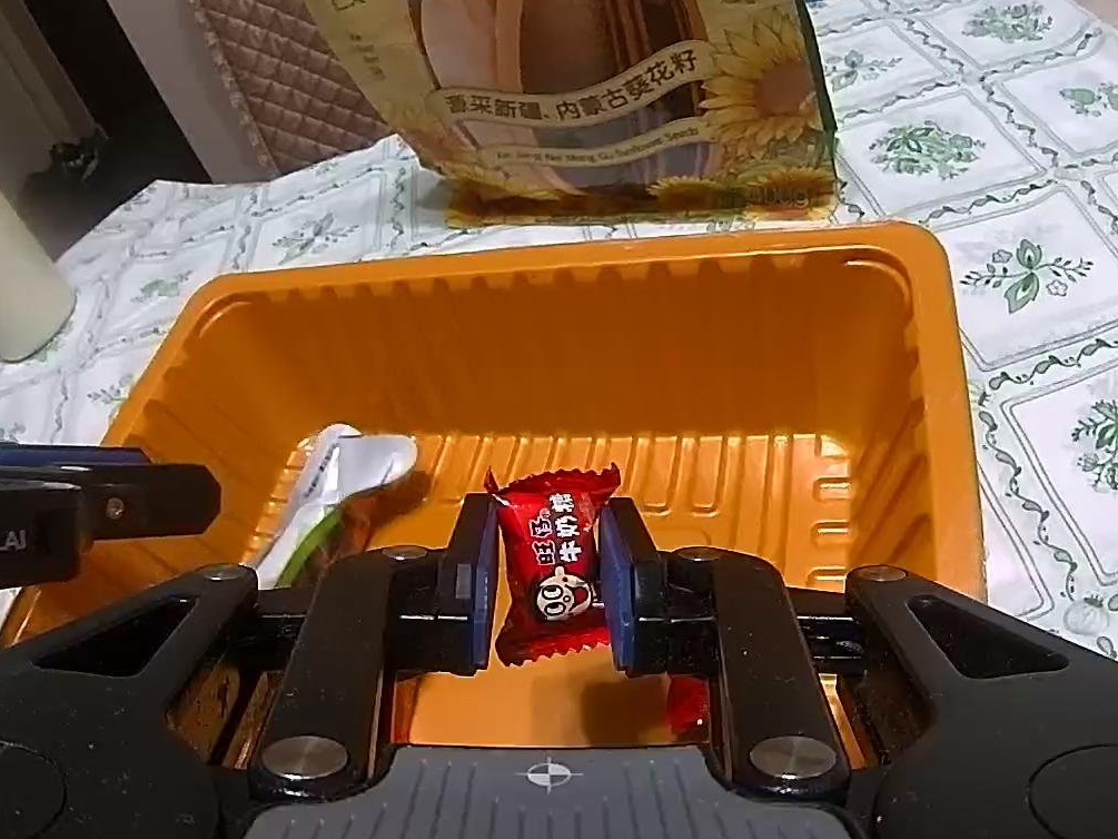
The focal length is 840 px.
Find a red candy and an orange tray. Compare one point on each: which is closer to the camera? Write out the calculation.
Red candy: at (555, 568), depth ≈ 13.1 cm
Orange tray: at (947, 353), depth ≈ 19.2 cm
Depths: 13.1 < 19.2
Closer: red candy
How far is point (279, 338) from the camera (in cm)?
31.3
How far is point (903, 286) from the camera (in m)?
0.216
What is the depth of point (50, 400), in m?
0.406
